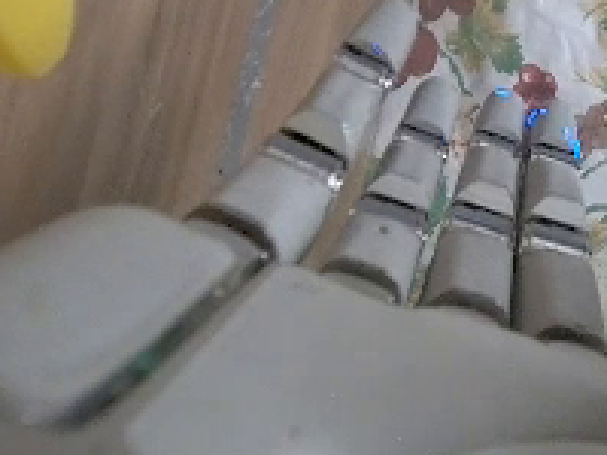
What's the depth to the spot at (256, 13), in cm?
~28.0 cm
The spot at (189, 174) or the spot at (89, 195), which one's closer?
the spot at (89, 195)
Please tell me whether the spot at (180, 168) or the spot at (423, 4) is farther from the camera.
the spot at (423, 4)
Of the spot at (210, 16) and the spot at (511, 62), which lies nearer to the camera?
the spot at (210, 16)
How far from the spot at (180, 168) is the spot at (189, 174), in cm?
~0.8 cm
Determine the distance from the spot at (423, 4) to the spot at (89, 195). I need it in cm.
~36.4 cm
